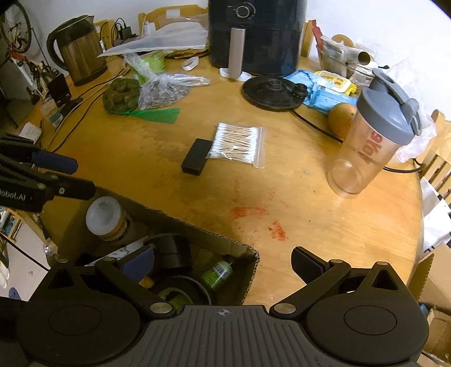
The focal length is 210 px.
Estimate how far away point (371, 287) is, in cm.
5.7
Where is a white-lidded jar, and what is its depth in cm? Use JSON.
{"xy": [104, 216], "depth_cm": 22.7}
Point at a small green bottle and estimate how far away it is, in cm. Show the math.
Position in the image: (217, 272)
Endpoints: (214, 265), (227, 279)
Span in the image = √((227 − 214)² + (279 − 265)²) = 19 px
Actual span ≈ 2.1 cm
Distance = focal length × actual span / span in the image = 210 × 2.1 / 19 = 23.2 cm
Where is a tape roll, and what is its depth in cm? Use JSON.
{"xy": [179, 294], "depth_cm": 20.4}
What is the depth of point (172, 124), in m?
0.410
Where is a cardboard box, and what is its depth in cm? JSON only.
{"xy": [198, 235], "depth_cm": 22.0}
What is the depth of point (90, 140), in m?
0.405
